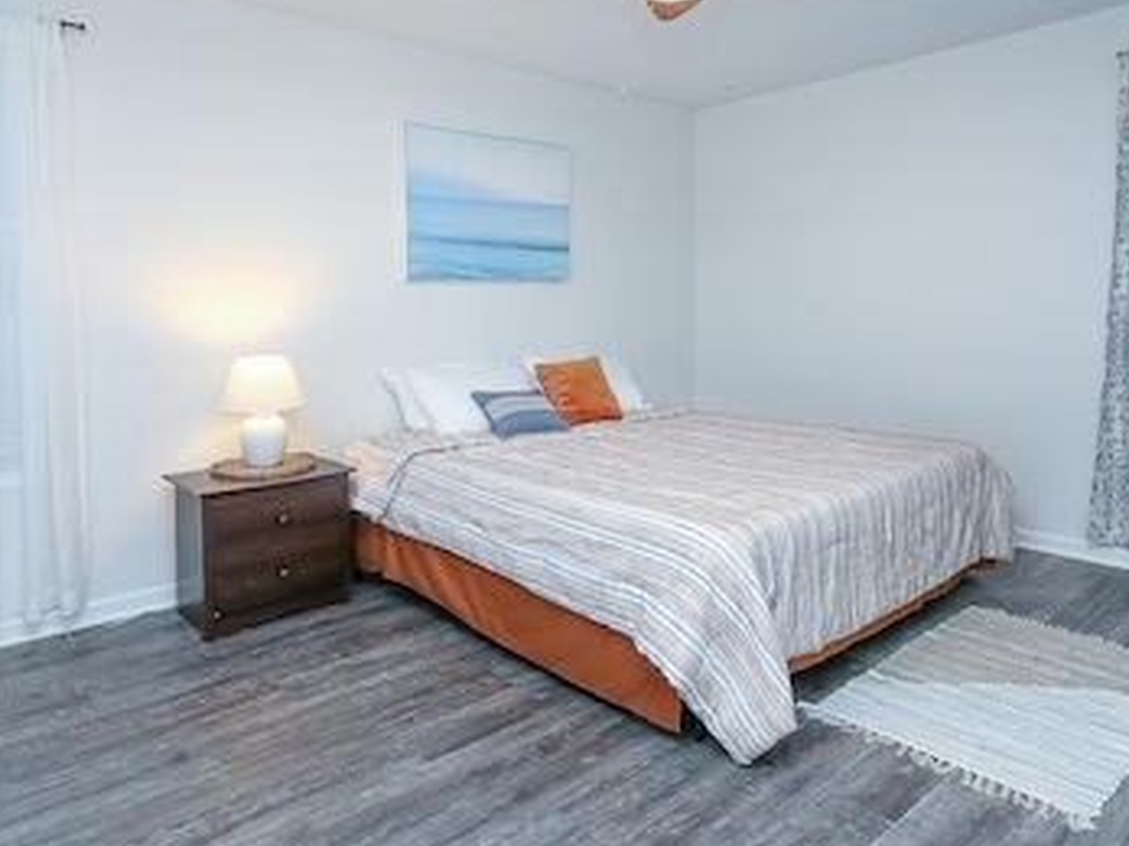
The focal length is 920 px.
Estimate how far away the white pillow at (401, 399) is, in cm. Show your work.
Edges: (392, 368), (417, 431)
Physical span ~ 33.2 cm
Apparent span = sqrt((417 - 392)**2 + (431 - 368)**2) = 68 px
Depth = focal length * physical span / apparent span = 920 * 33.2 / 68 = 449.2 cm
